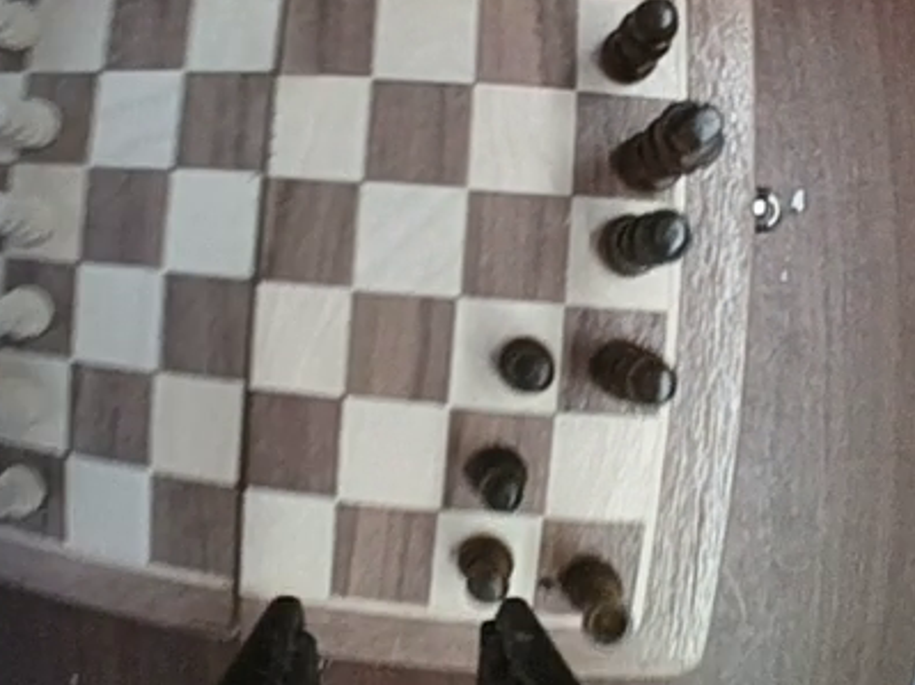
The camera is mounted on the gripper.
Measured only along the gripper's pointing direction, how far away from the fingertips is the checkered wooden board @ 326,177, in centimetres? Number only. 14.4
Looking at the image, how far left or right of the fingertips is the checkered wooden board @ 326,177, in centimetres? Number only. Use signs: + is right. -2.0
